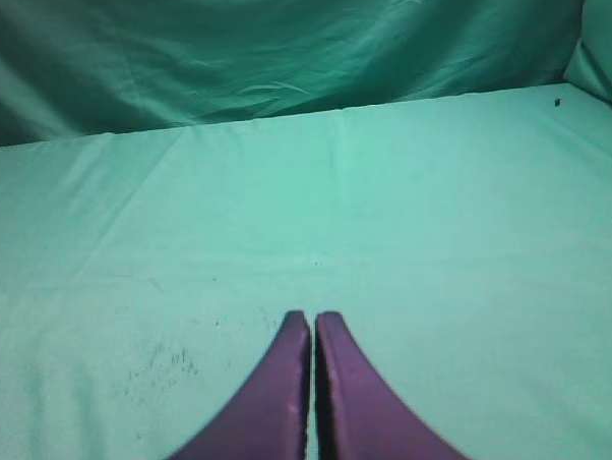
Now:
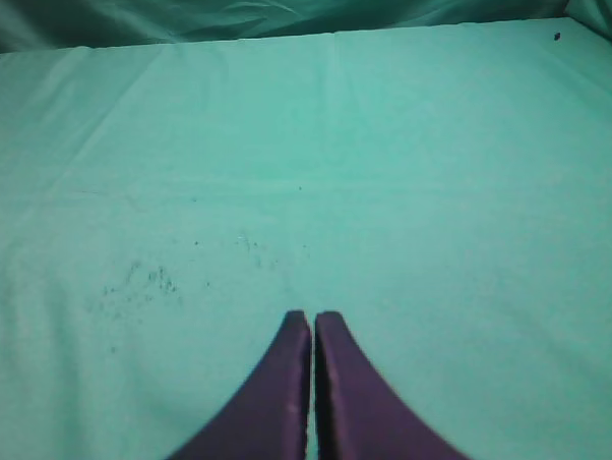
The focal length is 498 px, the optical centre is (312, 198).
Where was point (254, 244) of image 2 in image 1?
[273, 322]
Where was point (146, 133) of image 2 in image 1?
[168, 214]
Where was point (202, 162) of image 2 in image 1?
[221, 240]
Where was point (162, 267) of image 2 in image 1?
[184, 349]
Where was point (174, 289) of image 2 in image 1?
[196, 372]
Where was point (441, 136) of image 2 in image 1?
[451, 206]
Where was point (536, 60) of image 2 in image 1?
[538, 126]
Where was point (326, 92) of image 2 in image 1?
[338, 166]
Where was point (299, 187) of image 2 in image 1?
[315, 262]
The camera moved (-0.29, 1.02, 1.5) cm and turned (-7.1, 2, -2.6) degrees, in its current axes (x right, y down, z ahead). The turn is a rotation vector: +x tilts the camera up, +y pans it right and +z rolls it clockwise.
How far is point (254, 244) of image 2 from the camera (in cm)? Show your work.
In image 1: (273, 322)
Lens distortion: small
With the camera's turn undone = (273, 322) rotated by (7.1, -2, 2.6) degrees = (252, 256)
Shift in y = 256 - 244 = 12 px
Pixels from centre = 256 - 198 = 58 px
Depth = (focal length * move down - pixels from centre * move ahead) / shift = (498 * 1.02 - 58 * 1.5) / 12 = (507.96 - 87) / 12 = 420.96 / 12 = 35.1 cm
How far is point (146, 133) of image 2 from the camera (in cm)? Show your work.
In image 1: (168, 214)
Lens distortion: small
With the camera's turn undone = (168, 214) rotated by (7.1, -2, 2.6) degrees = (149, 145)
Shift in y = 145 - 133 = 12 px
Pixels from centre = 145 - 198 = -53 px
Depth = (focal length * move down - pixels from centre * move ahead) / shift = (498 * 1.02 - (-53) * 1.5) / 12 = (507.96 - (-79.5)) / 12 = 587.46 / 12 = 49.0 cm
